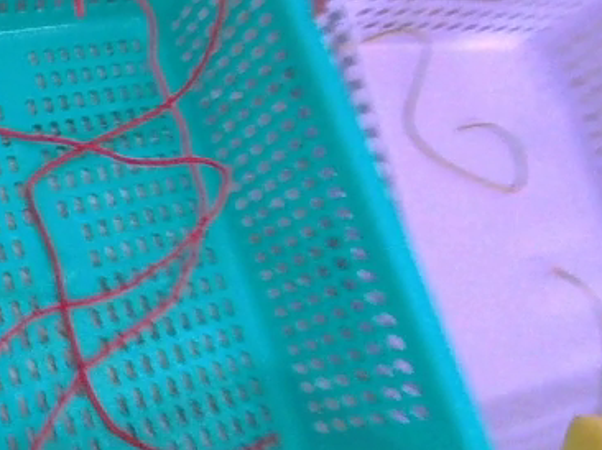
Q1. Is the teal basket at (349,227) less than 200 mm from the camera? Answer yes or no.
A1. no

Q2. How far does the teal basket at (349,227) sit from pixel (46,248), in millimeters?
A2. about 153 mm

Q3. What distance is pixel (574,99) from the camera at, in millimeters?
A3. about 520 mm

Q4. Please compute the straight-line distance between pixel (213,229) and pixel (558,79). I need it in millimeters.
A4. about 322 mm

